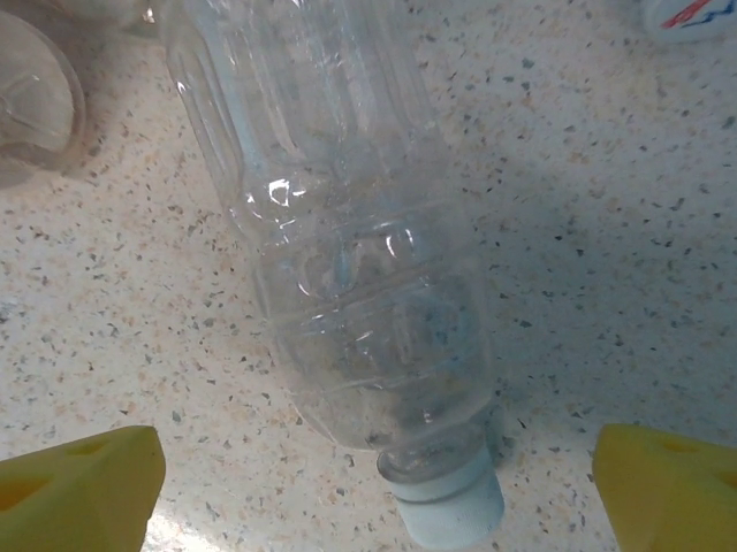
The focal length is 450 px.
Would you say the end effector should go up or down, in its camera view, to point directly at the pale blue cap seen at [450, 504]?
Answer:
Down.
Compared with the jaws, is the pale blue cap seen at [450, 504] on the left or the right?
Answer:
Right.
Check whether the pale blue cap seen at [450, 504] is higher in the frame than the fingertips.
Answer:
No.
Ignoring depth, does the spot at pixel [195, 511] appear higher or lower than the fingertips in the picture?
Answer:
Lower.
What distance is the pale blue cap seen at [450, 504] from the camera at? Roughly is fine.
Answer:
5 inches.
